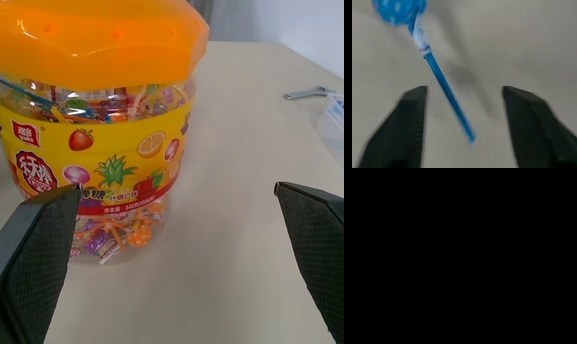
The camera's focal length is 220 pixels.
Question: How distant is the spot at (537, 117) from the spot at (418, 160)?
Options: 24.1 centimeters | 4.3 centimeters | 13.6 centimeters | 7.7 centimeters
Answer: 4.3 centimeters

Question: How distant is the spot at (538, 125) from the spot at (423, 127)?
Options: 5.8 centimeters | 4.1 centimeters
Answer: 4.1 centimeters

Question: How distant is the spot at (452, 31) from the spot at (468, 95)?
Options: 3.9 centimeters | 0.8 centimeters | 1.8 centimeters
Answer: 3.9 centimeters

